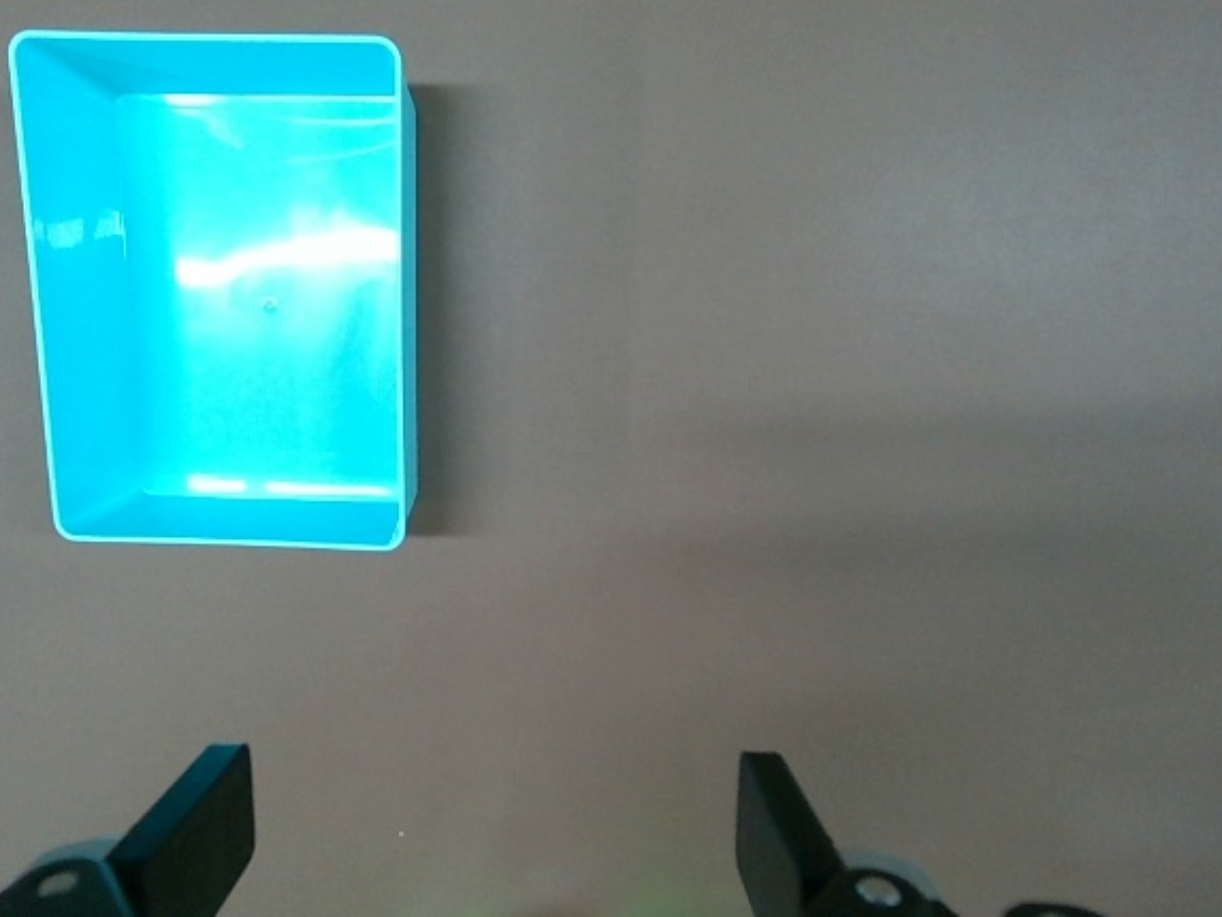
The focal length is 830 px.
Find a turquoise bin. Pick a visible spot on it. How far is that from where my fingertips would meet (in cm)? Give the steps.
Where the fingertips would meet: at (496, 799), depth ~ 16.4 cm
Turquoise bin: at (216, 184), depth ~ 60.6 cm
Forward = object depth - fingertip depth = 60.6 - 16.4 = 44.2 cm
Right of the fingertips ~ -23.5 cm
Down from the fingertips ~ -28.5 cm
Straight-line distance = sqrt(forward**2 + right**2 + down**2) = sqrt(44.2**2 + (-23.5)**2 + (-28.5)**2) = 57.6 cm
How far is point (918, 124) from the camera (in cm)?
58.7
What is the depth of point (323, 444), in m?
0.64
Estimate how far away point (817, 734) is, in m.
0.68
